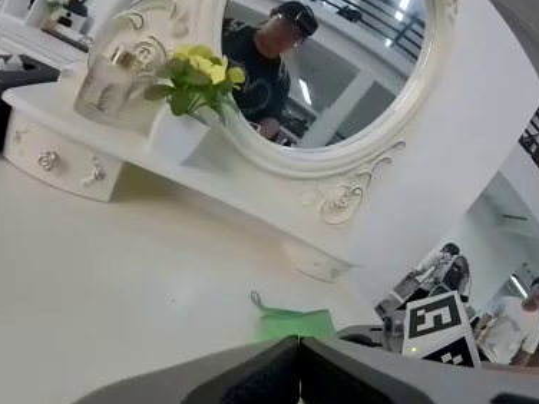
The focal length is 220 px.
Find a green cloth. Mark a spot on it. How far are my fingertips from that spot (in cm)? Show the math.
Where the fingertips would meet: at (309, 331), depth ≈ 11.0 cm
Green cloth: at (277, 324), depth ≈ 25.6 cm
Ahead = object depth - fingertip depth = 25.6 - 11.0 = 14.6 cm
Right of the fingertips ≈ -2.9 cm
Down from the fingertips ≈ 6.2 cm
Total distance = sqrt(ahead^2 + right^2 + down^2) = sqrt(14.6^2 + (-2.9)^2 + 6.2^2) = 16.1 cm
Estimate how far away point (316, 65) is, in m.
2.593
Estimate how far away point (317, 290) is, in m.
0.485
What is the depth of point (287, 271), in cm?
46.0
